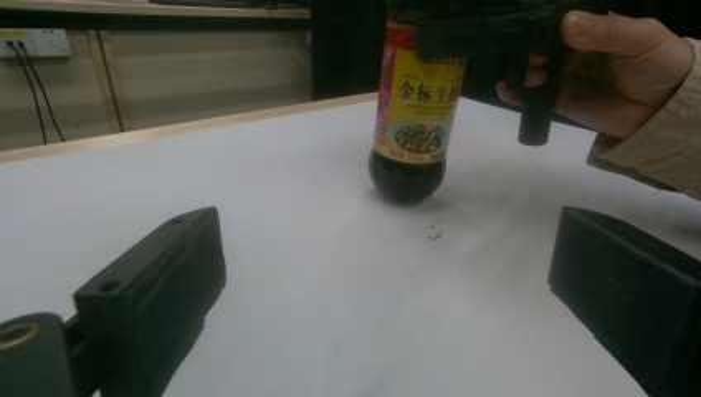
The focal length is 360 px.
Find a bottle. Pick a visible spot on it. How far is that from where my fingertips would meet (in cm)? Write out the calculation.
Where the fingertips would meet: pixel (381, 222), depth ≈ 11.4 cm
Bottle: pixel (419, 83), depth ≈ 25.0 cm
Forward = object depth - fingertip depth = 25.0 - 11.4 = 13.6 cm
Right of the fingertips ≈ 3.8 cm
Down from the fingertips ≈ -8.8 cm
Distance = √(forward² + right² + down²) = √(13.6² + 3.8² + (-8.8)²) = 16.6 cm
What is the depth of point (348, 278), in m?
0.228
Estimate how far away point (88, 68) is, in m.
1.193
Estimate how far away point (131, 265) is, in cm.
6.3
